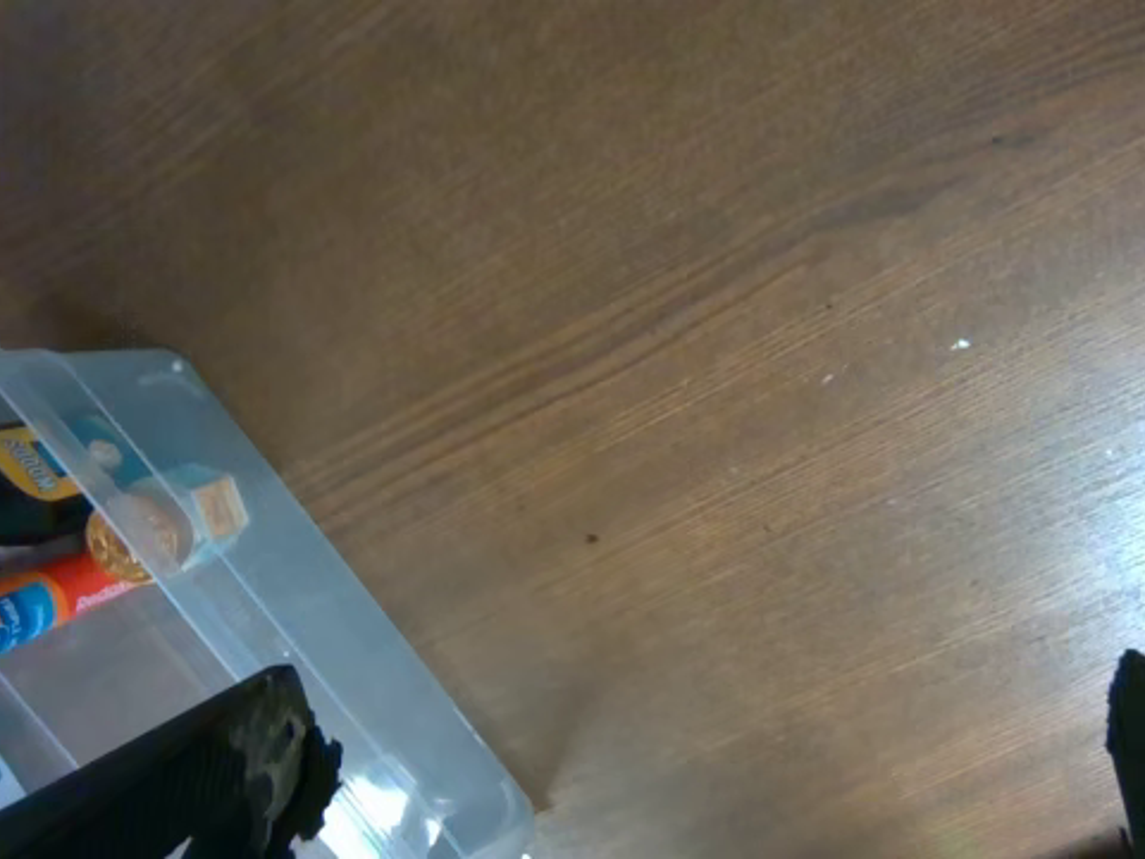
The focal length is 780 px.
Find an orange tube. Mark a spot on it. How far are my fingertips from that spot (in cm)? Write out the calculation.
Where the fingertips would meet: at (678, 711), depth ≈ 9.5 cm
Orange tube: at (1, 616), depth ≈ 29.0 cm
Forward = object depth − fingertip depth = 29.0 − 9.5 = 19.5 cm
Right of the fingertips ≈ -25.7 cm
Down from the fingertips ≈ 3.7 cm
Total distance = √(forward² + right² + down²) = √(19.5² + (-25.7)² + 3.7²) = 32.5 cm
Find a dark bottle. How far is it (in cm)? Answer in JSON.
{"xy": [5, 499], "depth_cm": 30.6}
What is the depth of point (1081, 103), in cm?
30.2
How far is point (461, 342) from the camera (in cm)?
34.5
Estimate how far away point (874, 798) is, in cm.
36.8
